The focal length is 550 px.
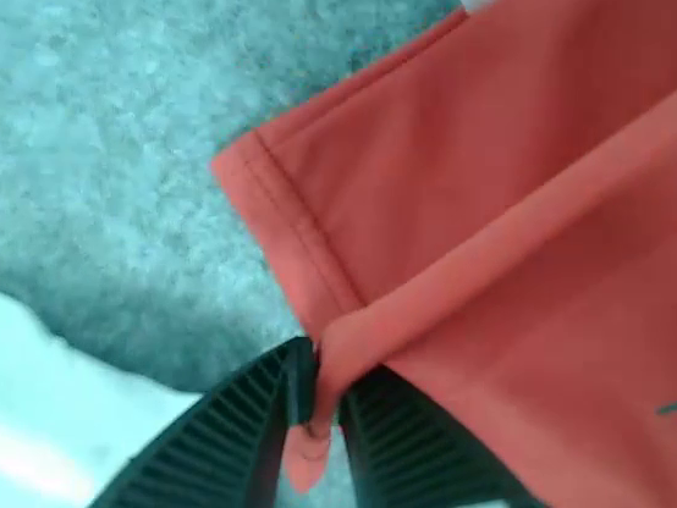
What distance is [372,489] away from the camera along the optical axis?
3.46 inches

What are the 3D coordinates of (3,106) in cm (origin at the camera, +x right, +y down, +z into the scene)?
(-9.9, -4.3, 16.5)

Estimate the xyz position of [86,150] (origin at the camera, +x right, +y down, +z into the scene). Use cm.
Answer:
(-7.3, -3.0, 16.3)

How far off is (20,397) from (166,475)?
0.253 ft

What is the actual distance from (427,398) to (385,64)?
86 mm

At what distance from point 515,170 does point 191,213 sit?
90 mm

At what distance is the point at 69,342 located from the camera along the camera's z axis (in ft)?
0.57

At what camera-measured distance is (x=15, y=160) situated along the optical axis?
16.7 centimetres

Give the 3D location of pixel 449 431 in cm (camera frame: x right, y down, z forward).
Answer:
(2.0, 3.1, 9.7)

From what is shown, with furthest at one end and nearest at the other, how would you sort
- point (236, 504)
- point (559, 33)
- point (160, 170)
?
point (160, 170)
point (559, 33)
point (236, 504)

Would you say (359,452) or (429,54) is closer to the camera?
(359,452)

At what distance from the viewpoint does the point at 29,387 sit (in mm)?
145

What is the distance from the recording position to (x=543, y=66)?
0.443 feet

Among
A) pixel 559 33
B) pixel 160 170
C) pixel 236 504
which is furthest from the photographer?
pixel 160 170

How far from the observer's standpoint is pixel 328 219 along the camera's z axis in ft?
0.48

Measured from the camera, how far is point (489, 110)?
139mm

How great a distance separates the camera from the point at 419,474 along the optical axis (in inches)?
3.48

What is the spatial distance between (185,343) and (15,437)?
1.96 inches

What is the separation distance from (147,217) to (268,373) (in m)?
0.07

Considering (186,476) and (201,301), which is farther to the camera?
(201,301)

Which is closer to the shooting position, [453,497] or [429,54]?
[453,497]

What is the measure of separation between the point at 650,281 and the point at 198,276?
12.1cm

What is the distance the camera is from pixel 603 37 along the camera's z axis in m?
0.13
